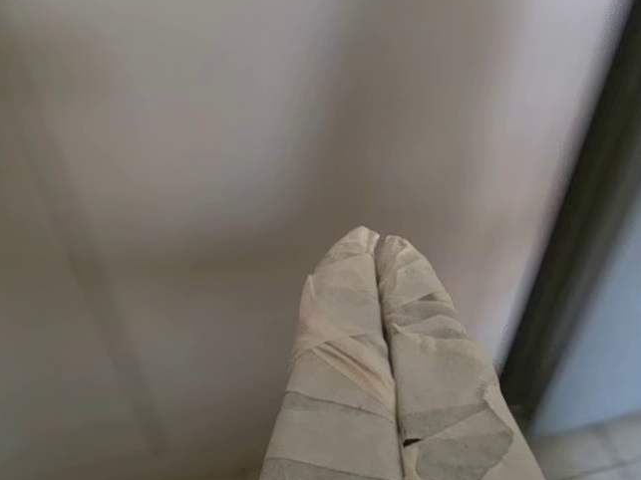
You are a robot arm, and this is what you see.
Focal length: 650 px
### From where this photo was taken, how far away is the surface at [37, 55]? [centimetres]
50.4 cm

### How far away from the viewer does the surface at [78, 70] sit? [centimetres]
52.0 cm

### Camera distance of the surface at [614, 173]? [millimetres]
711 mm

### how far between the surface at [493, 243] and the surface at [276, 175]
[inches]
12.2 in

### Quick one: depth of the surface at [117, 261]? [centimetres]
66.7 cm

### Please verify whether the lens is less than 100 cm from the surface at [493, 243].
Yes

